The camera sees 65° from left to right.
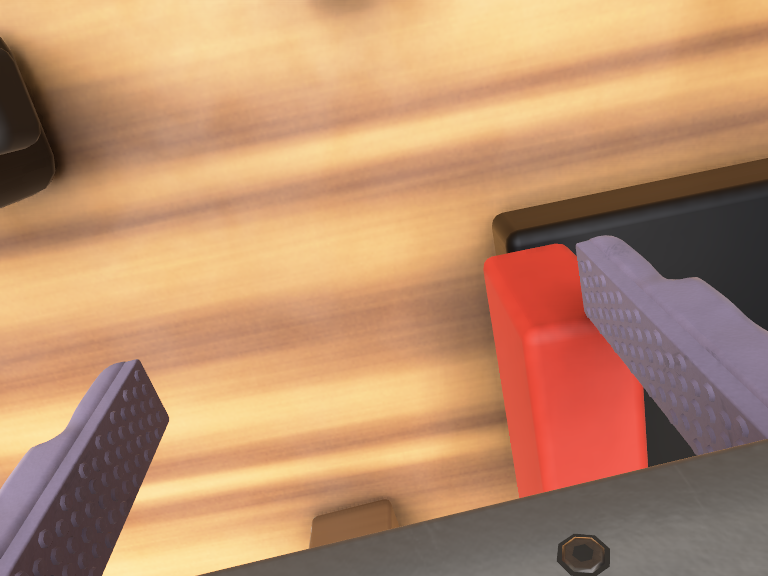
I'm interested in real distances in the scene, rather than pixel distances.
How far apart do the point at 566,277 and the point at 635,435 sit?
4.8 centimetres

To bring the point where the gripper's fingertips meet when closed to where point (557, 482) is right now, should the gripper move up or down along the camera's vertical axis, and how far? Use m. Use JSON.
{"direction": "down", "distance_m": 0.042}

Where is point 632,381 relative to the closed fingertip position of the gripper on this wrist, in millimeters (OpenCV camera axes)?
(70, 12, 3)

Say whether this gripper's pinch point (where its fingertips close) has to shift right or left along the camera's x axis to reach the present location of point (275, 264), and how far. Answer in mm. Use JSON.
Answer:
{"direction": "left", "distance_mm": 39}

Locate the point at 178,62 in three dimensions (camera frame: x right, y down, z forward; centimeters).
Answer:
(-7.5, -8.2, 21.9)

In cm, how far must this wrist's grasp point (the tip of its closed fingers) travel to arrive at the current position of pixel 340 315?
10.4

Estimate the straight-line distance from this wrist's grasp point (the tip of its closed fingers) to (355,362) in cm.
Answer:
11.4

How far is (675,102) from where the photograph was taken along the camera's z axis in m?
0.227

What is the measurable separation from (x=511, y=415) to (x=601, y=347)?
0.068m

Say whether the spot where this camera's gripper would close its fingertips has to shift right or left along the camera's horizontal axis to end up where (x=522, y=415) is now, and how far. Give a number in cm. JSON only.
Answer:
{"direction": "right", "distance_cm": 4.7}

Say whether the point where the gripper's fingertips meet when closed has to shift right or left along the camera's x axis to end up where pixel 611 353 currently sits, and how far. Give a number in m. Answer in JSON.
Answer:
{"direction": "right", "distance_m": 0.063}

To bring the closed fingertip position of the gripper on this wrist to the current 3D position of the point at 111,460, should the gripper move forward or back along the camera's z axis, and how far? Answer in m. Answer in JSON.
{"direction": "back", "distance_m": 0.026}

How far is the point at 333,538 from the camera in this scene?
0.274 m

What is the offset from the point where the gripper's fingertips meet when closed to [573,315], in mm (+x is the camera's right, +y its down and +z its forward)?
(54, -5, 2)

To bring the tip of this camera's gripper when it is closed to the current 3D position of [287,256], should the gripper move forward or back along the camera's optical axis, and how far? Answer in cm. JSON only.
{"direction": "forward", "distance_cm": 9.4}

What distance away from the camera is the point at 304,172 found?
9.20 inches

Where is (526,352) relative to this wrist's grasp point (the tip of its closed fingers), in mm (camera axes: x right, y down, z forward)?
(42, 5, 1)

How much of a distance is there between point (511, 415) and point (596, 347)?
2.67 inches

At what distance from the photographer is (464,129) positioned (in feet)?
0.752

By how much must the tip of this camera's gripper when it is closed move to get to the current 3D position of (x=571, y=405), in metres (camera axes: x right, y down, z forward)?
(0.054, 0.019, 0.005)
